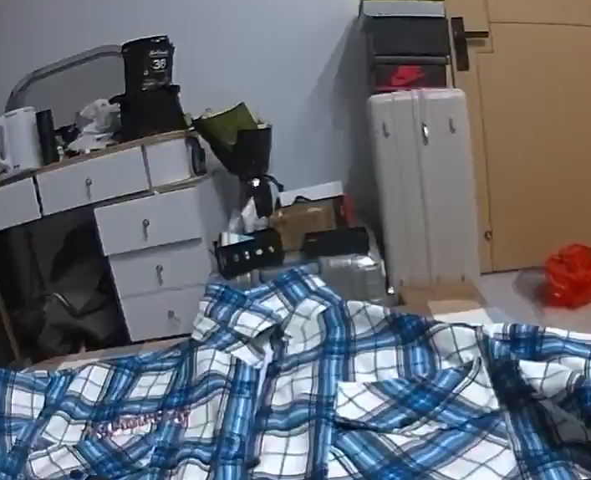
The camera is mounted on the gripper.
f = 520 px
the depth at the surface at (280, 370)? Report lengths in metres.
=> 0.52m
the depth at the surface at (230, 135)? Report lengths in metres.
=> 1.61m
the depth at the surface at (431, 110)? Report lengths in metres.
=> 1.42m
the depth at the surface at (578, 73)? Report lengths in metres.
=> 1.79m
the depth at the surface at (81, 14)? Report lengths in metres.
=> 1.82m
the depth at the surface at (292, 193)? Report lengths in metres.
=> 1.71m
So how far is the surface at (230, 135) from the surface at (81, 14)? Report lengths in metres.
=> 0.91m
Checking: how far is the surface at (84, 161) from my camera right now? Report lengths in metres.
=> 1.46m
